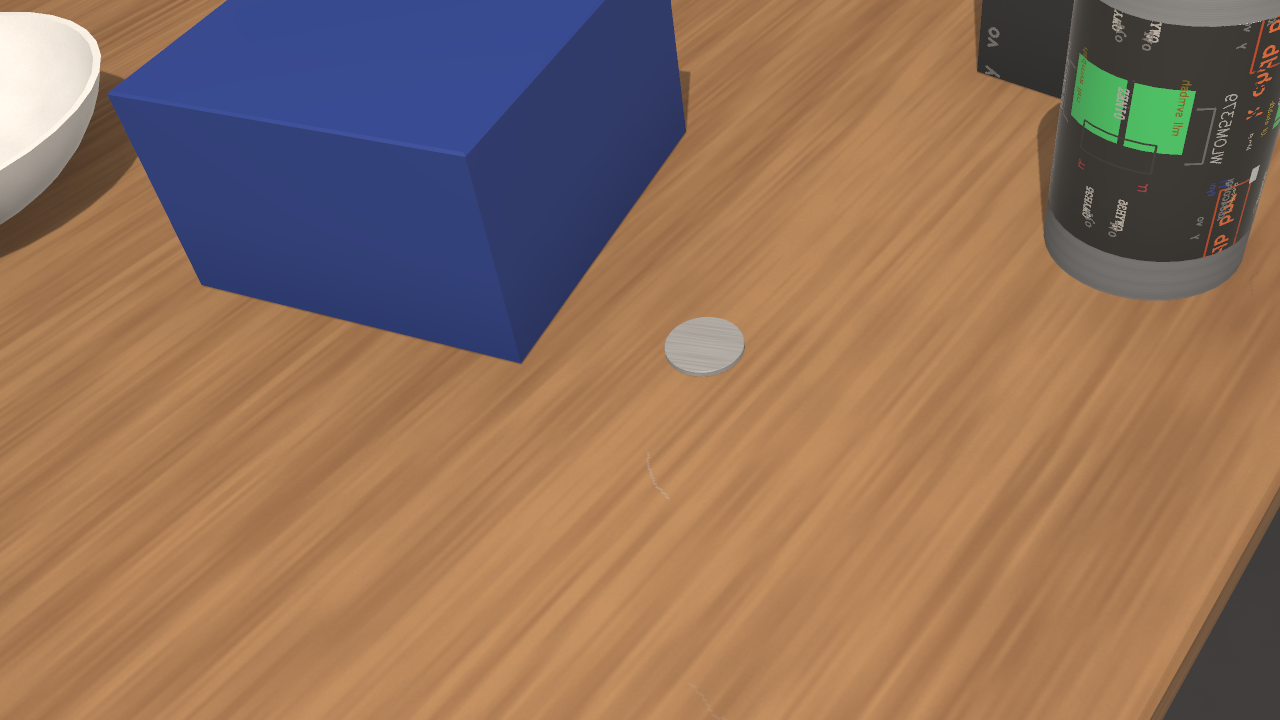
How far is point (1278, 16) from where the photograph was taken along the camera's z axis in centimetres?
29.9

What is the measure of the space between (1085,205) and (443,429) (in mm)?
199

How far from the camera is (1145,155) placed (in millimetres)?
329

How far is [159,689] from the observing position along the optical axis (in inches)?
12.07

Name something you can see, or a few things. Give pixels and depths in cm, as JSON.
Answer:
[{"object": "coin", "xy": [704, 346], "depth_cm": 36.8}]

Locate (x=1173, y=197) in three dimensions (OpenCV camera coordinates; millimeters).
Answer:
(147, -45, 335)

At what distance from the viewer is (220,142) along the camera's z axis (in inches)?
14.29

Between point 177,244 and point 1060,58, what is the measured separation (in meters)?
0.324

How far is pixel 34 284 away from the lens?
0.438 m

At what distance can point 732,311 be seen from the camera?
381 mm

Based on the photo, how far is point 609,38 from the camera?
0.382 m

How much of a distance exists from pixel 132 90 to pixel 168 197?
0.128ft

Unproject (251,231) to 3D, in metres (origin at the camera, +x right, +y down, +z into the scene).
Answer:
(-0.124, -0.041, 0.388)

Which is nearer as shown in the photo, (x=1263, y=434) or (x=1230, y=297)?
(x=1263, y=434)

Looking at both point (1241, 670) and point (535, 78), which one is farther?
point (1241, 670)

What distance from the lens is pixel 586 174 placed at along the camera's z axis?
388 mm

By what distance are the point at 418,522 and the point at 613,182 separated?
0.449ft
